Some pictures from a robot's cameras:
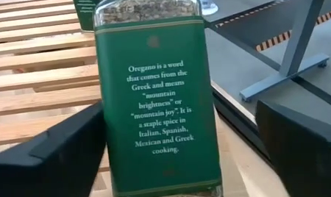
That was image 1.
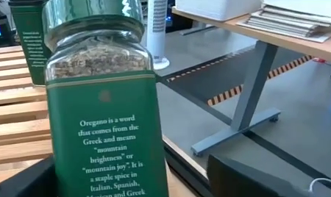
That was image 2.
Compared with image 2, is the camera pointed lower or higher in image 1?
Lower.

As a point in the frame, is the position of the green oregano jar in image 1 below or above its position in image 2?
Above.

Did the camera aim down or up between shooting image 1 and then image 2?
Up.

